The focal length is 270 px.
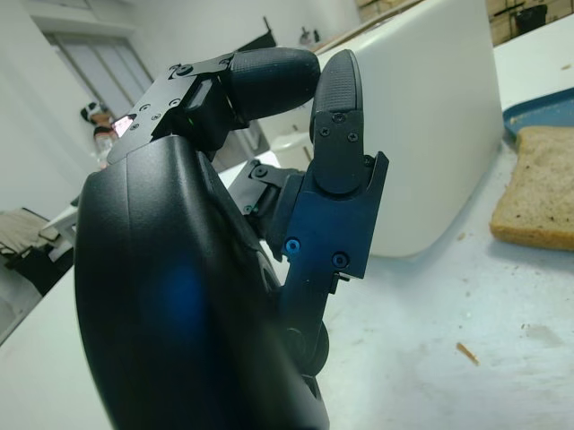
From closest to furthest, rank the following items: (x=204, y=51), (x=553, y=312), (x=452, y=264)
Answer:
1. (x=553, y=312)
2. (x=452, y=264)
3. (x=204, y=51)

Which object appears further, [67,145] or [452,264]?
[67,145]

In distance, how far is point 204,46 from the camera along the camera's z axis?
3.245 metres

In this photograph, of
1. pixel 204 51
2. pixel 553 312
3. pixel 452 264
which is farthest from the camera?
pixel 204 51

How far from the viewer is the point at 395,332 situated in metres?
0.184

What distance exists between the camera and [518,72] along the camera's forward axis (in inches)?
15.63

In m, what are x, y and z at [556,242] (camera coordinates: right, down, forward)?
(0.177, 0.022, 0.167)

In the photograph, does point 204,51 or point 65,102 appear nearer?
point 65,102

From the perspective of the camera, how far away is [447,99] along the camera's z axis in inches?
7.79

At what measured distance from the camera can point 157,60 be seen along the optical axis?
3486 millimetres

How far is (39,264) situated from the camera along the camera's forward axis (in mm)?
1540

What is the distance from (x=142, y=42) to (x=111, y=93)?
1.054 metres

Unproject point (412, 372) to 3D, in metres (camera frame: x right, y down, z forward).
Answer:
(0.080, 0.100, 0.161)

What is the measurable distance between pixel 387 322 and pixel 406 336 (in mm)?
16

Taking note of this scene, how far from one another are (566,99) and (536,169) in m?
0.167

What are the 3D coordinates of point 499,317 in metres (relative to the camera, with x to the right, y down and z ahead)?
(0.135, 0.068, 0.162)

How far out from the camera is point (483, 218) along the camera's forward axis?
22.5cm

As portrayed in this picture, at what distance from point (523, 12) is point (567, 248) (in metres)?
2.883

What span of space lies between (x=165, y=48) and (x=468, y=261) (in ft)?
13.504

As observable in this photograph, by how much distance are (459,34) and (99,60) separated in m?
3.657

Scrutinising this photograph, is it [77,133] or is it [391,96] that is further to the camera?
[77,133]

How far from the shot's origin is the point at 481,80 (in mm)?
234

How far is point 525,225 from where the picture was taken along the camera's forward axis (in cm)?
17.8
